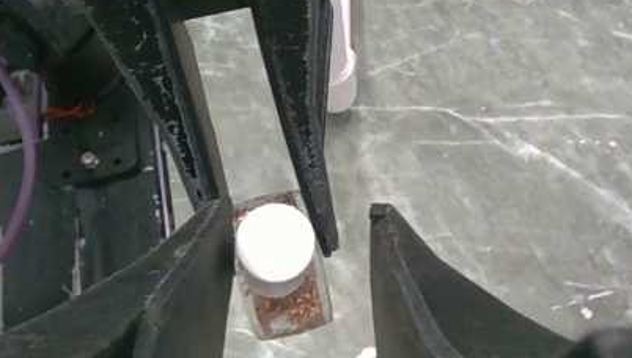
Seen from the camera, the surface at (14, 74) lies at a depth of 0.505 meters.
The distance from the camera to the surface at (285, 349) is 0.454 meters.
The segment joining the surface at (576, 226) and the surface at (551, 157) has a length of 0.055 meters.
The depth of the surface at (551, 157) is 0.491 meters.
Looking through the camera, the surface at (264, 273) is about 0.132 meters away.
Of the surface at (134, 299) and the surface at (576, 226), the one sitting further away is the surface at (576, 226).
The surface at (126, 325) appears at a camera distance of 0.083 meters.
